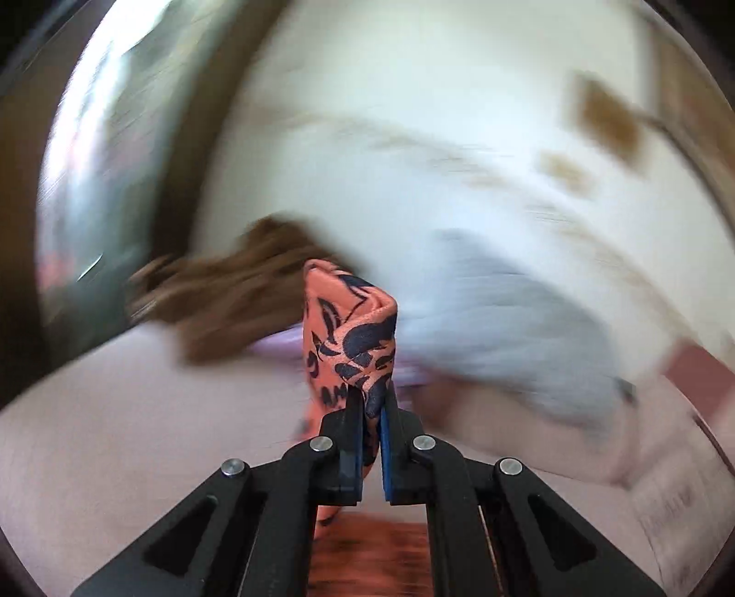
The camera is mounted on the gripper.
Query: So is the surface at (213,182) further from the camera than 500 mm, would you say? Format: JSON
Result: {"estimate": true}
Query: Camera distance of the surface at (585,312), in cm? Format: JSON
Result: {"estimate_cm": 58.1}
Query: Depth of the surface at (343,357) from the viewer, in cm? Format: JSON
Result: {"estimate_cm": 11.2}
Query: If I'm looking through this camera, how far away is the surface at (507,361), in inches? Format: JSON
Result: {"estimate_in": 19.4}
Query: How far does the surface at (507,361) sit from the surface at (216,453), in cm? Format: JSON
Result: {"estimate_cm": 51.0}
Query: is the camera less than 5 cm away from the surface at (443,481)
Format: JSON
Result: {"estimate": false}
